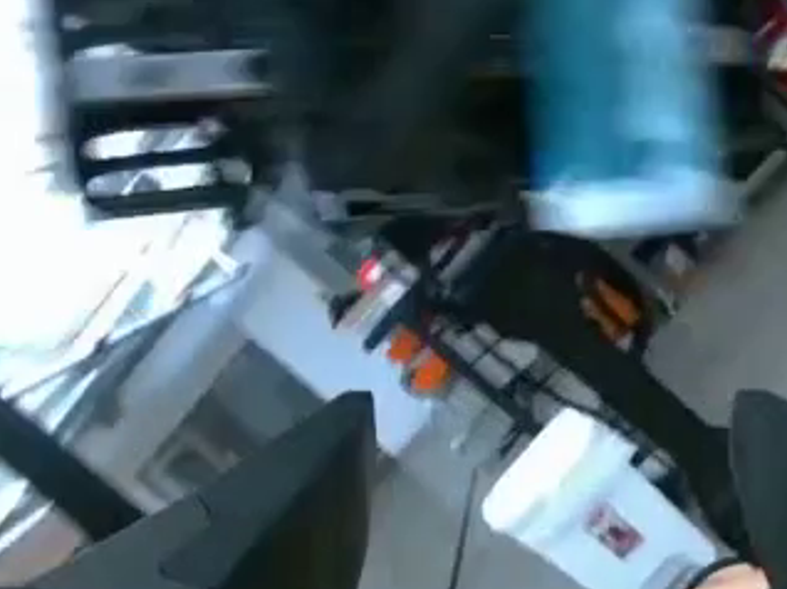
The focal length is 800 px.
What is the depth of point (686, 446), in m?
0.649
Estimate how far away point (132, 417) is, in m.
4.835
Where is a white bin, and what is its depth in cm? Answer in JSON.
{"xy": [572, 501], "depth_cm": 230.0}
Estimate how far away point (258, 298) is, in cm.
482.7
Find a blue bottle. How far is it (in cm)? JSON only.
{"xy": [632, 181], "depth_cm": 12.1}
